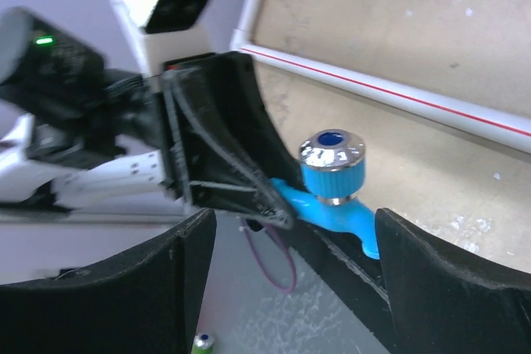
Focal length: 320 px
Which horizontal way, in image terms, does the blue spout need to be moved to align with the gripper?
left
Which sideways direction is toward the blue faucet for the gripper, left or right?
right
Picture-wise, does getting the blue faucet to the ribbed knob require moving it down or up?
up
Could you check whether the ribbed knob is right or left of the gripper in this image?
right
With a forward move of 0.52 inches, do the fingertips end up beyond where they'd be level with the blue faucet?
no
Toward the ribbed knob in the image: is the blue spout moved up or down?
up
